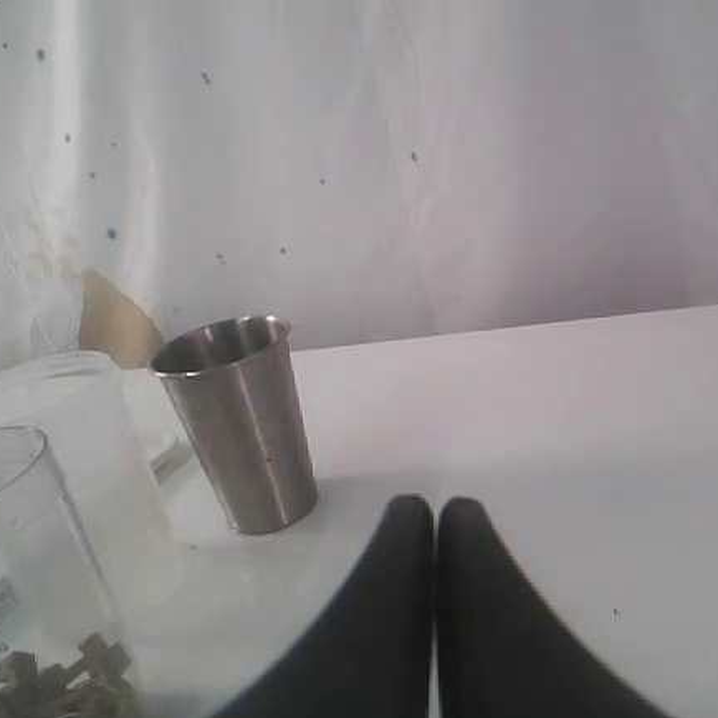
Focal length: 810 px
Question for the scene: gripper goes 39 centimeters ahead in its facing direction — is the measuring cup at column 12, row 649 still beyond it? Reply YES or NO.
NO
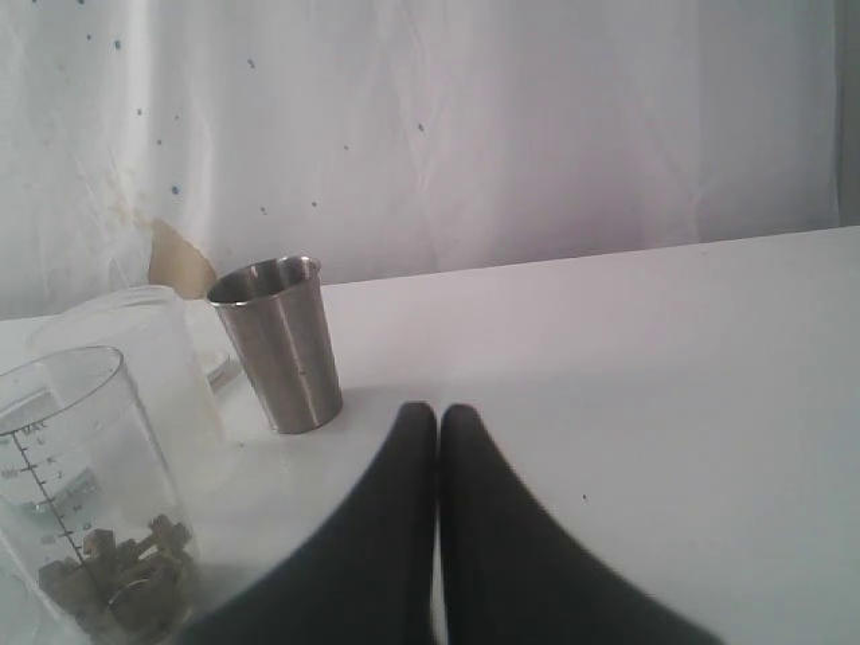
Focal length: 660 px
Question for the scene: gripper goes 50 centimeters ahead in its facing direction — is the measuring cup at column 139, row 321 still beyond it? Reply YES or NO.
NO
